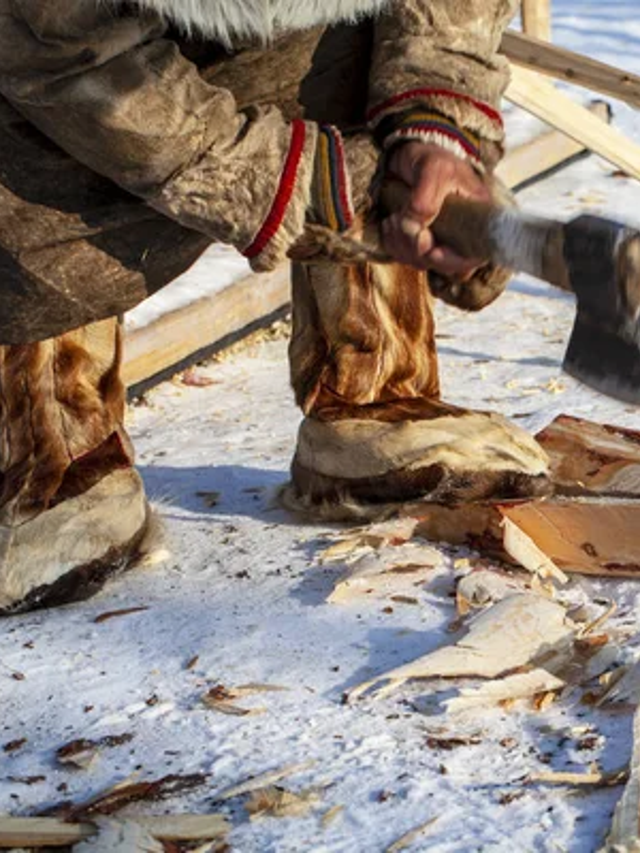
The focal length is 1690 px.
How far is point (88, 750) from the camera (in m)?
2.33
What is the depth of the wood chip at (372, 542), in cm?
295.8
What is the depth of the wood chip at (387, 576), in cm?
283.0
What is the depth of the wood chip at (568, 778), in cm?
218.2
